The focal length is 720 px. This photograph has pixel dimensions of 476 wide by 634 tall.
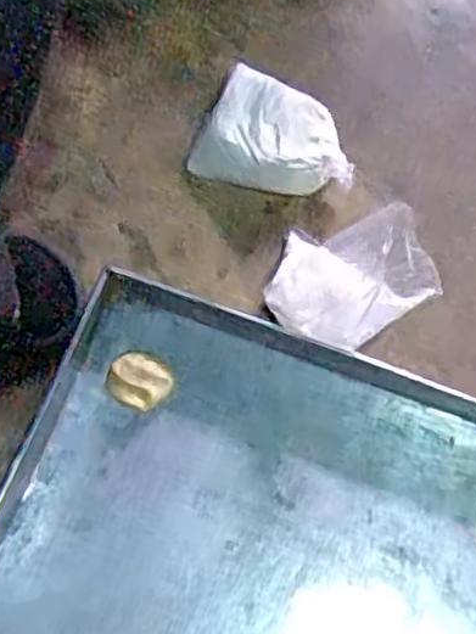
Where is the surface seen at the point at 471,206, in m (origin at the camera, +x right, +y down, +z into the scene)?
(0.214, -0.101, 0.665)

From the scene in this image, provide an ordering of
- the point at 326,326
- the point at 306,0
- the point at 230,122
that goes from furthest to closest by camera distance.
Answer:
1. the point at 306,0
2. the point at 230,122
3. the point at 326,326

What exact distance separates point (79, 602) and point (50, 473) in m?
0.10

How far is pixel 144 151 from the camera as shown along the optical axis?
653mm

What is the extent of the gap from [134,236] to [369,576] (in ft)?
1.13

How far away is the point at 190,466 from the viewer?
585 mm

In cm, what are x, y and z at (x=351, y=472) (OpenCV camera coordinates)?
(9.4, 12.9, 59.0)

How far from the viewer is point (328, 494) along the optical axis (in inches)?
23.03

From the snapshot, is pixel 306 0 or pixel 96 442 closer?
pixel 96 442

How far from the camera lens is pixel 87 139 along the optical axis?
64.4cm

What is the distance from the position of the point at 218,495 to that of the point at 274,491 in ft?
0.15

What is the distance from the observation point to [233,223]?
650 mm

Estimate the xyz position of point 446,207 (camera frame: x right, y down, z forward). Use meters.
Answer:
(0.190, -0.100, 0.664)

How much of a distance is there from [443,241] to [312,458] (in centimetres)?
23.2

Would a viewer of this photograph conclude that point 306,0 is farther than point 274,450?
Yes

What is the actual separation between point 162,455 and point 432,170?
356 millimetres

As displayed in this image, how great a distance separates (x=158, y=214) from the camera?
64.2 cm

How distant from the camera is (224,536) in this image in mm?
577

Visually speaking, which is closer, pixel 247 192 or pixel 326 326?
pixel 326 326

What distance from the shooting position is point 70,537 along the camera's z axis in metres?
0.57

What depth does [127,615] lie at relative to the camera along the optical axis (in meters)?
0.56

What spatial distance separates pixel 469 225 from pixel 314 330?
197mm

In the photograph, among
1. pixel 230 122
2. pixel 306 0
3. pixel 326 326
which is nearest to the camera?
pixel 326 326
